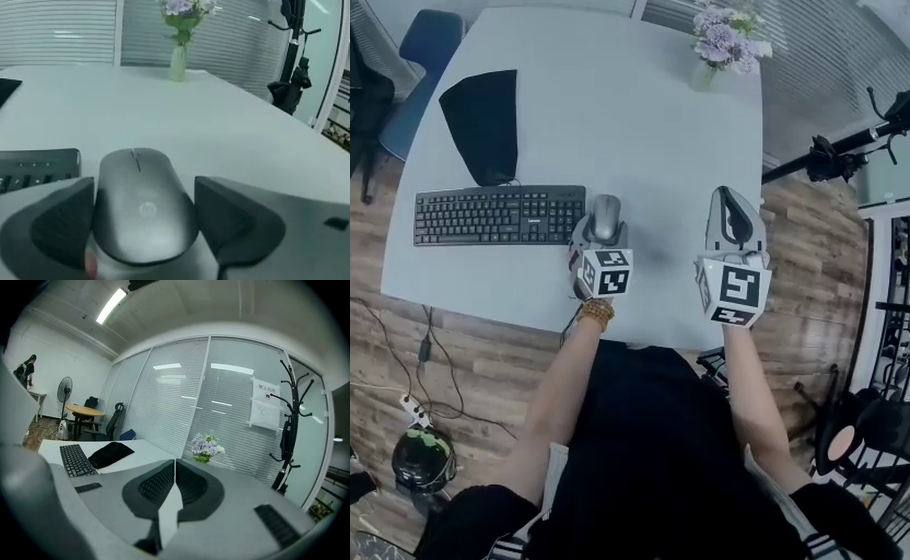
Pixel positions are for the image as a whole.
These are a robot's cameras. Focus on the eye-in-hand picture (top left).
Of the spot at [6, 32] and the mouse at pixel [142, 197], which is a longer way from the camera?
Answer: The spot at [6, 32].
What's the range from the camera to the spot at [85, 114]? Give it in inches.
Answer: 10.0 in.
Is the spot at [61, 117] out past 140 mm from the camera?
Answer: Yes.
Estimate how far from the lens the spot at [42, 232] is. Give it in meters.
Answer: 0.046 m.
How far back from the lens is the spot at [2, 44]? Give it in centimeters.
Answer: 41.2 cm.
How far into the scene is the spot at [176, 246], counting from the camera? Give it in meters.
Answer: 0.076 m.
